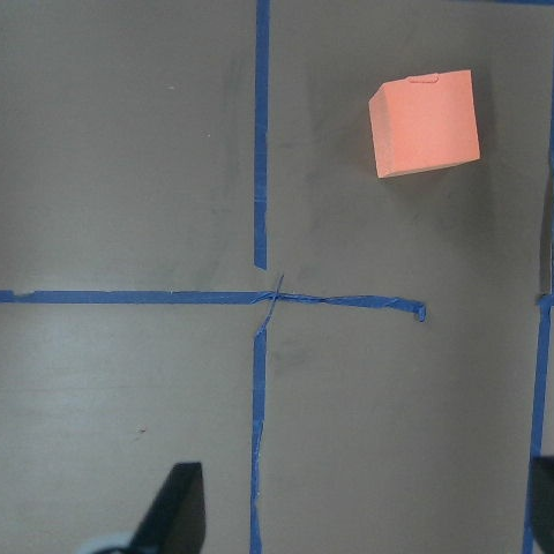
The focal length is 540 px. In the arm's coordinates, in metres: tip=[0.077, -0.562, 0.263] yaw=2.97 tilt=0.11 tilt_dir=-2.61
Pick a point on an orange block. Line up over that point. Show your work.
Orange block: pixel (425, 127)
Going straight down, the gripper lands at: (309, 336)
Gap right in the picture ≈ 0.079 m
Gap up in the picture ≈ 0.151 m
Picture right, in the arm's axes = (cos(yaw), sin(yaw)) = (cos(2.97), sin(2.97)) = (-0.985, 0.171)
Picture up, in the arm's axes = (-sin(yaw), cos(yaw)) = (-0.171, -0.985)
Move = gap right * picture right + gap up * picture up = 0.079 * (-0.985, 0.171) + 0.151 * (-0.171, -0.985) = (-0.104, -0.135) m
Target = tip + move = (0.077, -0.562) + (-0.104, -0.135) = (-0.027, -0.697) m
Distance to move = sqrt((-0.104)^2 + (-0.135)^2) = 0.170 m
Already lined up (within 0.02 m)? 0.170 >= 0.02, so no
